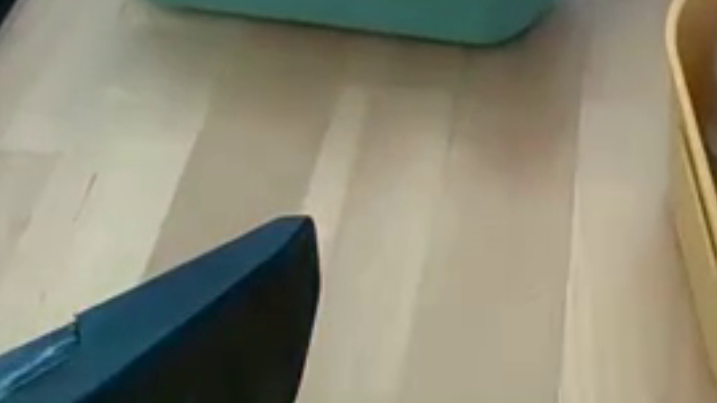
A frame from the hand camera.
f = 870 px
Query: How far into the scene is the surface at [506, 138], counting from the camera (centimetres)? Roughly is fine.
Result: ~32 centimetres
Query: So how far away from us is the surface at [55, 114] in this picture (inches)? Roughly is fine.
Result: ~14 inches
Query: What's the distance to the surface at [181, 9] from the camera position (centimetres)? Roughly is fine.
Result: ~38 centimetres
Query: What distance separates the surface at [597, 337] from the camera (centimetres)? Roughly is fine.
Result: ~28 centimetres
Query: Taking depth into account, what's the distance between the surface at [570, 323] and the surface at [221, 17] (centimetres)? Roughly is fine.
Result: ~19 centimetres
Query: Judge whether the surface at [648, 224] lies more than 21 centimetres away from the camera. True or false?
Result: True
